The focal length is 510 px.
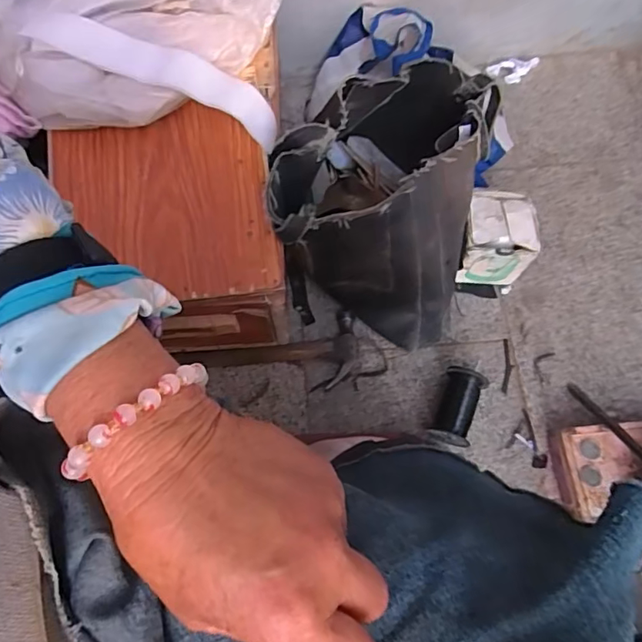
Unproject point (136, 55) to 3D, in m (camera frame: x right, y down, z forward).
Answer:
(-0.200, -0.288, 0.549)

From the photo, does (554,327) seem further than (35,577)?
Yes

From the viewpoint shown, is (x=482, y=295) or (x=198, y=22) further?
(x=482, y=295)

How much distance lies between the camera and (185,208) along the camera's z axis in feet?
1.859

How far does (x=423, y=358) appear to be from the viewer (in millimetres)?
715

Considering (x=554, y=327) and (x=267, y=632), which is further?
(x=554, y=327)

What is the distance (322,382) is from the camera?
0.704 metres

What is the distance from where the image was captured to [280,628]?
168mm

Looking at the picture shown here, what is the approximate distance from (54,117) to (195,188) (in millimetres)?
166

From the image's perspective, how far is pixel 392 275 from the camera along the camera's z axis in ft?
1.996

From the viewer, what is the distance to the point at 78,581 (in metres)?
0.225

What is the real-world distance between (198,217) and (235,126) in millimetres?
113

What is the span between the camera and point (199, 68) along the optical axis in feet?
1.841

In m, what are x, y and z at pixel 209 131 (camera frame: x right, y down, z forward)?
(-0.127, -0.216, 0.578)

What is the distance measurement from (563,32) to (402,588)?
91.3 cm

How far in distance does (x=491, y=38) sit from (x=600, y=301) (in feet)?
1.527

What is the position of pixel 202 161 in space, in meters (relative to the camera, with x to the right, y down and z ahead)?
(-0.136, -0.183, 0.581)

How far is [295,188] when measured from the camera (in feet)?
2.081

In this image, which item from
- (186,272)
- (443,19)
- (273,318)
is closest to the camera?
(186,272)

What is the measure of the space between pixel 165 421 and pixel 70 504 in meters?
0.089

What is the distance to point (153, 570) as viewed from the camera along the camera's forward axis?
17.8 centimetres

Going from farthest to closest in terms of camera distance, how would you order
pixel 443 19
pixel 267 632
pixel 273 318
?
pixel 443 19, pixel 273 318, pixel 267 632

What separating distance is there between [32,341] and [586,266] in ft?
2.480
